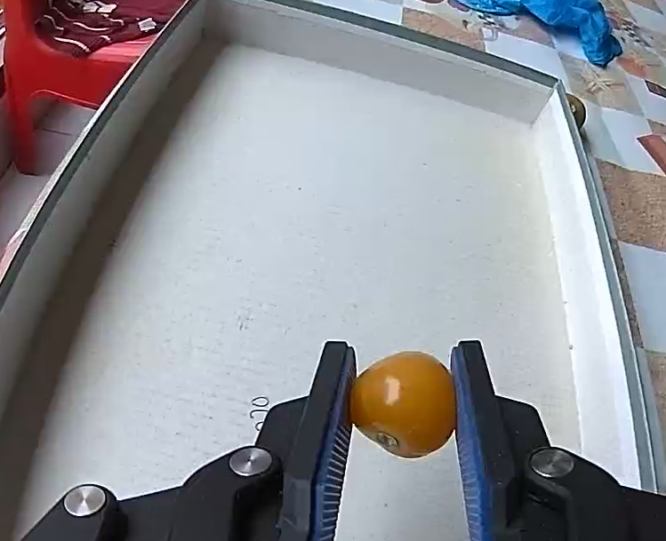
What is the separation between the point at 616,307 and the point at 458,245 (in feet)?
0.241

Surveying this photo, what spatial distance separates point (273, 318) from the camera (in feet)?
0.640

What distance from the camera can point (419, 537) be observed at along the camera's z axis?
0.157 metres

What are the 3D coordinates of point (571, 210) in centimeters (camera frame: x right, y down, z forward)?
(11.0, -2.7, 23.7)

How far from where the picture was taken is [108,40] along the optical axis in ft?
2.241

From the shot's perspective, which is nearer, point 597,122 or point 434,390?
point 434,390

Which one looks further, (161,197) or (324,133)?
(324,133)

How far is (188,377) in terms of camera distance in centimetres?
17.6

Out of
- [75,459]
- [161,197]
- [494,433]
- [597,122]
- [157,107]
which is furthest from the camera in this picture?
[597,122]

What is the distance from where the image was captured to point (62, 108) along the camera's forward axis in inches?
34.55

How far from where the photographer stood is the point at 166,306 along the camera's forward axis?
18.9 cm

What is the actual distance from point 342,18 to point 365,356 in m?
0.183

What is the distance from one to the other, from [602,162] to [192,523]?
30.8cm

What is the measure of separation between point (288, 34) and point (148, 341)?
18.7 cm

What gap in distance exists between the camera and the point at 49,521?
0.066 meters

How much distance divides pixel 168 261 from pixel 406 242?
0.097 meters

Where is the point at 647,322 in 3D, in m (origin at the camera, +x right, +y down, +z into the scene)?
(0.147, 0.027, 0.229)

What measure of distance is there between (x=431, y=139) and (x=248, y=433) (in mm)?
175

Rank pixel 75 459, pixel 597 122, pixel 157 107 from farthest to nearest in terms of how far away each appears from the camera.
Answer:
pixel 597 122 → pixel 157 107 → pixel 75 459

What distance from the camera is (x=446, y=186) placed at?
0.253 metres

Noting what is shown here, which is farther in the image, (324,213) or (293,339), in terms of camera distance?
(324,213)

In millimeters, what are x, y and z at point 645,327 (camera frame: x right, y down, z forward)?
(144, 30, 226)

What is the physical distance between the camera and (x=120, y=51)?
26.46 inches
